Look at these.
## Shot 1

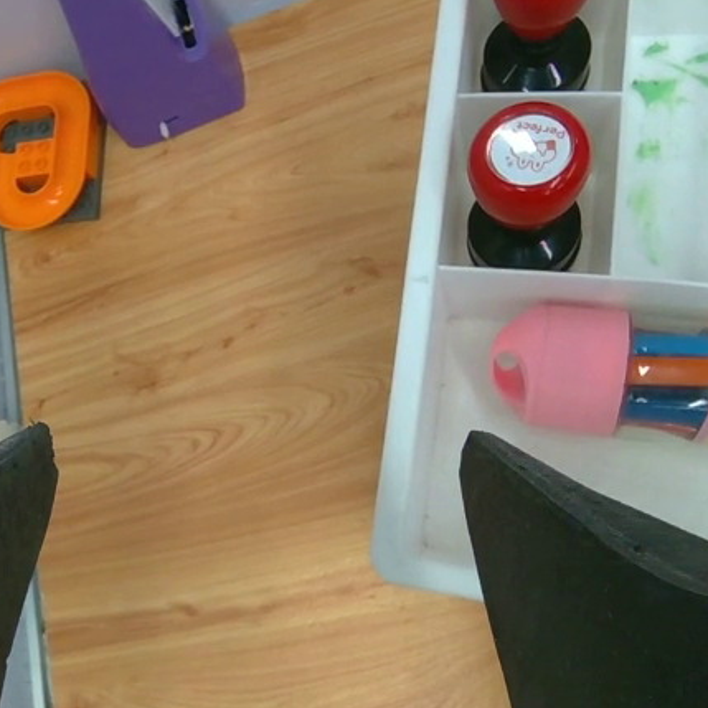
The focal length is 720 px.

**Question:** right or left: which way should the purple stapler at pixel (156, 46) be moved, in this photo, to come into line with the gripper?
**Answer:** Right

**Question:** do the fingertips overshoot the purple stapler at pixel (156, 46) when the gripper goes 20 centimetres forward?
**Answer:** No

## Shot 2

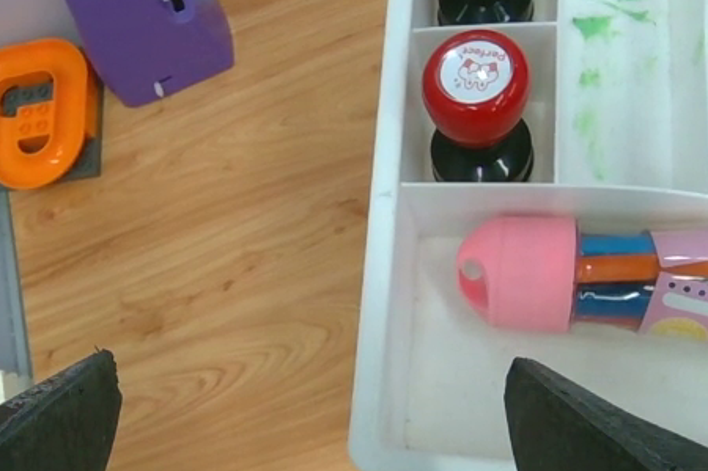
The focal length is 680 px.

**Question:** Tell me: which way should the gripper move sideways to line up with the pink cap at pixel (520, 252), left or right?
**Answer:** Right

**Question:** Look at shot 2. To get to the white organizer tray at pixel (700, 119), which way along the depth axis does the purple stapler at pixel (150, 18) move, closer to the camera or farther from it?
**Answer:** Closer

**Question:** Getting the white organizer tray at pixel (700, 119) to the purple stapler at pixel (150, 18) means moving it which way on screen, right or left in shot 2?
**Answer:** Left

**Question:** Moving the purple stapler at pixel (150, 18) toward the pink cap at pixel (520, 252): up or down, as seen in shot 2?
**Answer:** Down

